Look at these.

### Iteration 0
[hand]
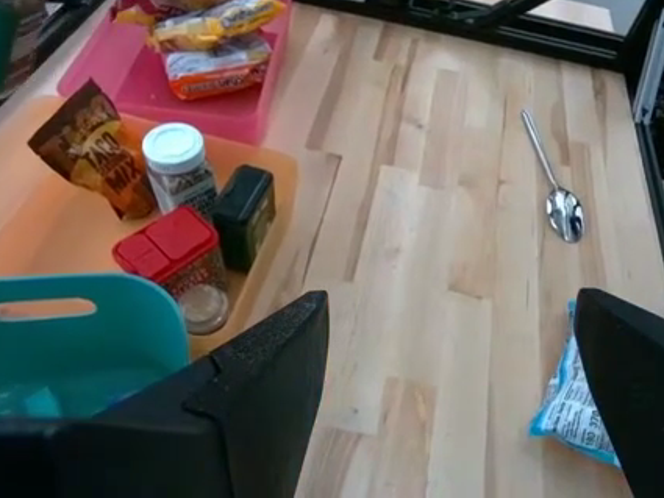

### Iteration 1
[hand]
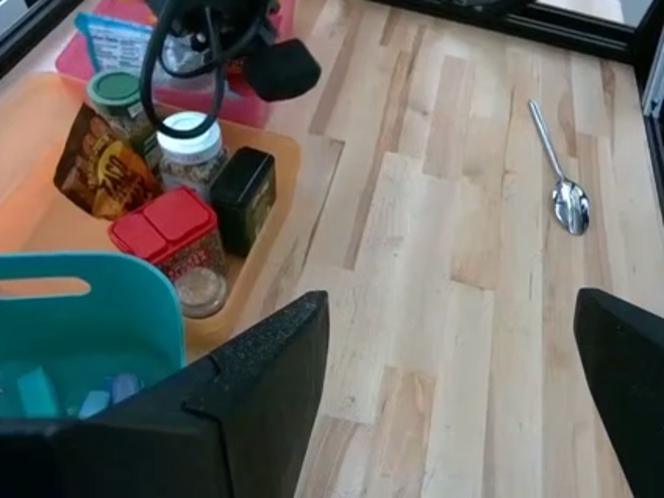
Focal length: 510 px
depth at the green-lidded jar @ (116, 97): 0.390 m
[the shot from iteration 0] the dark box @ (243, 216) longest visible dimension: 0.079 m
